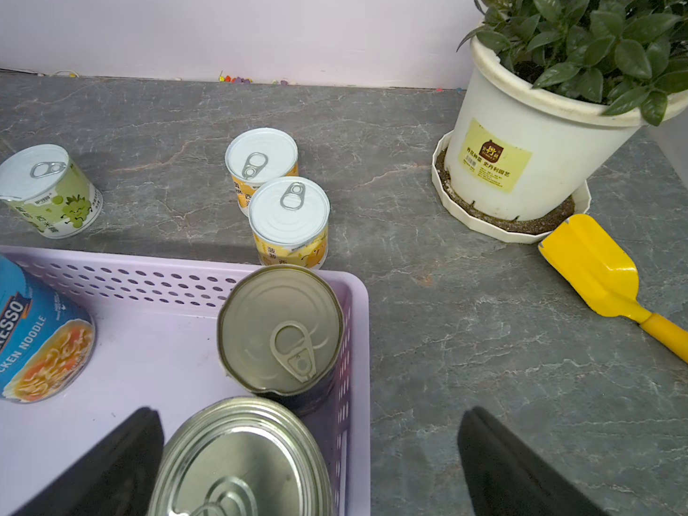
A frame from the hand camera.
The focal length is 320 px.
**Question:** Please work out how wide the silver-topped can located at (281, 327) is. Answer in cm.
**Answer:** approximately 7.4 centimeters

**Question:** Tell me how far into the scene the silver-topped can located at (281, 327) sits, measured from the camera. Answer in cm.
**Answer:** approximately 18.2 centimeters

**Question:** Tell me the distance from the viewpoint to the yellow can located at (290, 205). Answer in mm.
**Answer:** approximately 292 millimeters

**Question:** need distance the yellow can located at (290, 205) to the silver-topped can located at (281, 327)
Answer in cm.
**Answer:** approximately 13.5 centimeters

